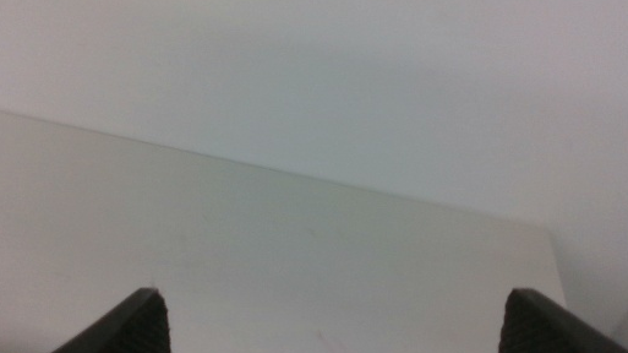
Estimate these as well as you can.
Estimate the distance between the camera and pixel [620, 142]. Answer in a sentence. Its depth is about 591 mm.
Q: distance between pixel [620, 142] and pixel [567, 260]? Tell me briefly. Looks like 169 mm.
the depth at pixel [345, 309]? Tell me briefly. Looks like 513 mm.
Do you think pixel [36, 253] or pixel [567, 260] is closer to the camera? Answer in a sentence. It's pixel [36, 253].
